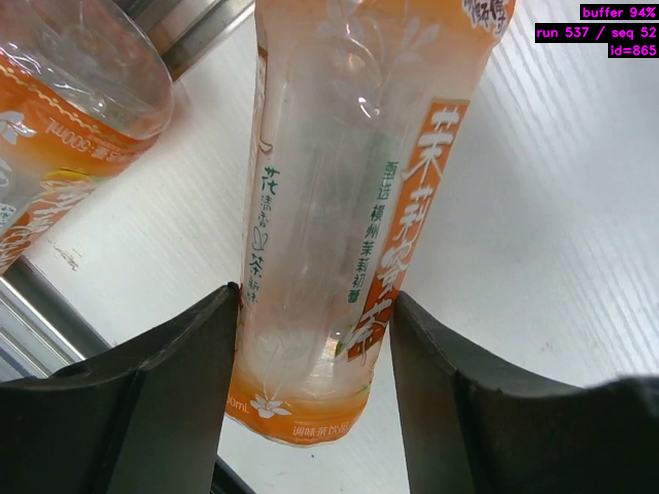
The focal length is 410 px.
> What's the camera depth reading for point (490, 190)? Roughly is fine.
16 centimeters.
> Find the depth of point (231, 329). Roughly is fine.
13 centimeters.
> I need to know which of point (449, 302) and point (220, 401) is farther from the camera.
Point (449, 302).
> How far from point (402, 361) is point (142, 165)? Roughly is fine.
15 centimeters.
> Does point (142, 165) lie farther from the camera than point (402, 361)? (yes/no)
Yes.
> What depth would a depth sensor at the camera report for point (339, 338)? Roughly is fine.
13 centimeters.
